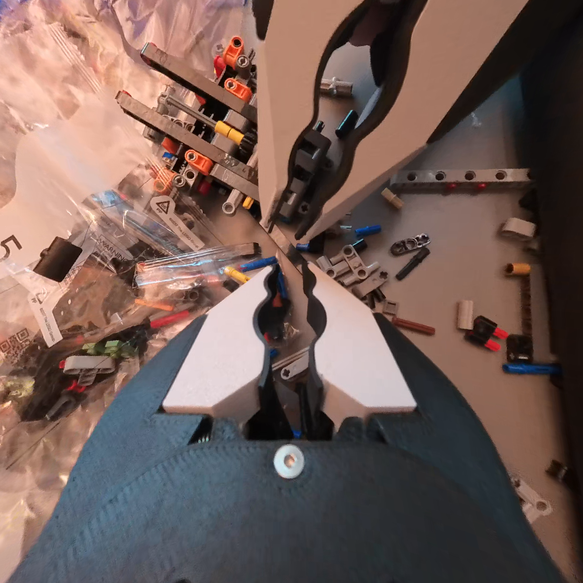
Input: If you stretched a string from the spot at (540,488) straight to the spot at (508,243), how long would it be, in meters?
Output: 0.132 m
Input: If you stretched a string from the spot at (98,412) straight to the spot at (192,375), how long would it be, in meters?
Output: 0.128 m
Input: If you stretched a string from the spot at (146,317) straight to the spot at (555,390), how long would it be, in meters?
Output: 0.235 m
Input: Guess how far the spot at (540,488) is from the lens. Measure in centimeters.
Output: 12.8 cm
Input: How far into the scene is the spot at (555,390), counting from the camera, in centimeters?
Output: 13.2 cm
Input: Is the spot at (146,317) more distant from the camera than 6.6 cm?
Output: Yes
